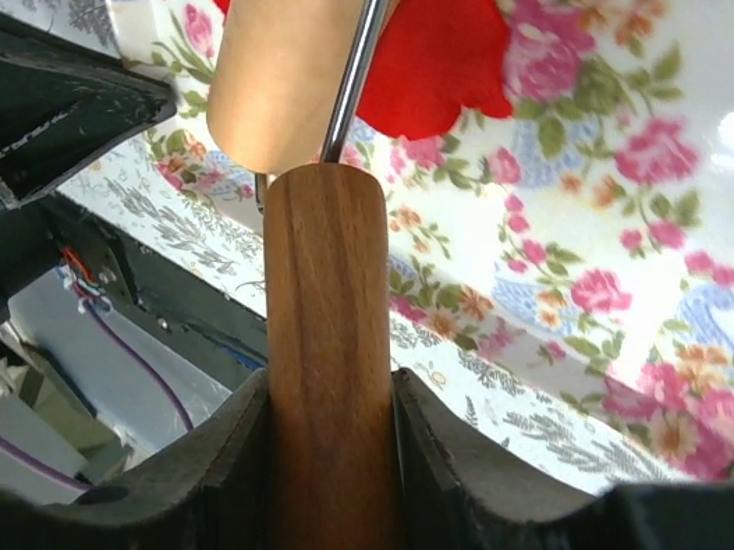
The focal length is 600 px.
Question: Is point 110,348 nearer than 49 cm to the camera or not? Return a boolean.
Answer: false

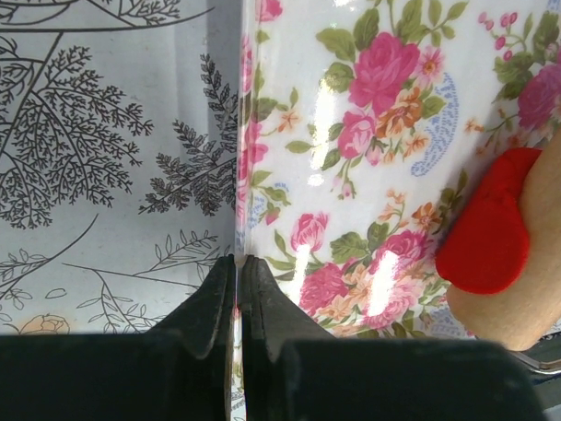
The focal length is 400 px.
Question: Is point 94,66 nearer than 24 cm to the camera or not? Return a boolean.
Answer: true

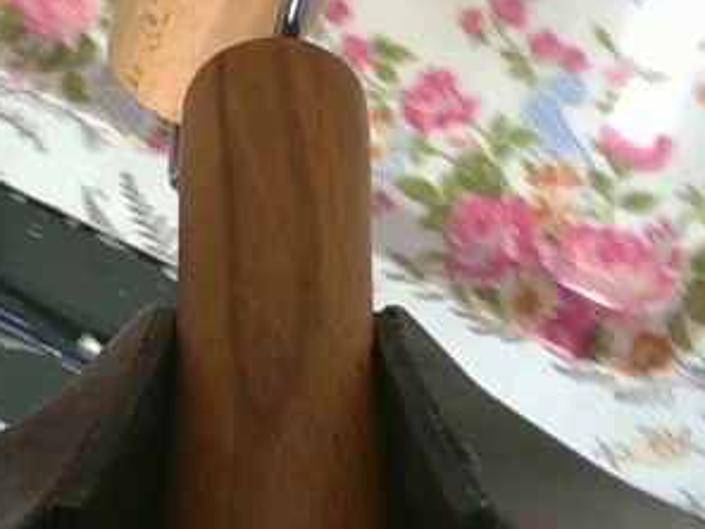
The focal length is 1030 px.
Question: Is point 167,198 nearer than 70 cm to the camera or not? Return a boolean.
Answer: true

